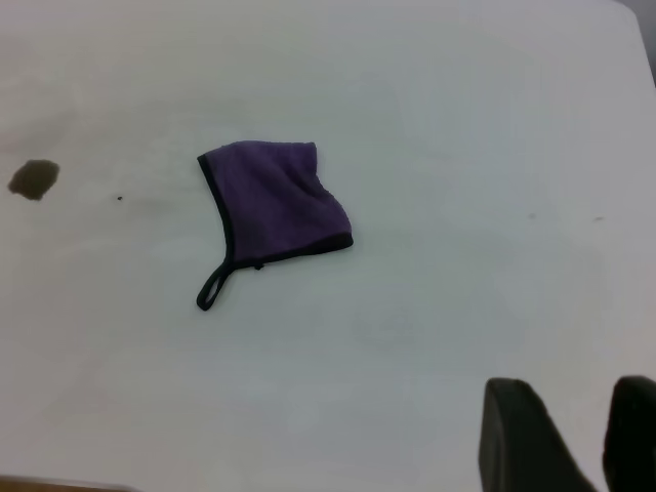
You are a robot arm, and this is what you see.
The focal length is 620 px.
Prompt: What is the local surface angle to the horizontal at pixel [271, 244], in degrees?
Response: 3 deg

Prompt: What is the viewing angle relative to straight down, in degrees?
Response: 31 deg

